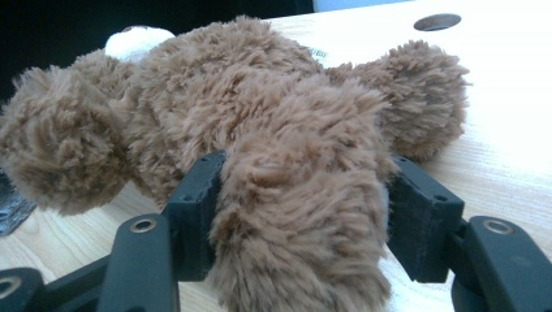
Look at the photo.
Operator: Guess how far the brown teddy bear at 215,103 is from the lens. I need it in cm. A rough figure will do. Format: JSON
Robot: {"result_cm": 12}
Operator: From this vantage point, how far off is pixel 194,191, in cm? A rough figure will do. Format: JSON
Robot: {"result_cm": 7}
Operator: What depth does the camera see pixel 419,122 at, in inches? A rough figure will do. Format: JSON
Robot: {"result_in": 6}
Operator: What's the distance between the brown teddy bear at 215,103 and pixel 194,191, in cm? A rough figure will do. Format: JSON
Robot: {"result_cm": 6}
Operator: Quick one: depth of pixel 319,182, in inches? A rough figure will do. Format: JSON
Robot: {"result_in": 3}
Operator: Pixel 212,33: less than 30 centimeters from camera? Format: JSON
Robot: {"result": true}
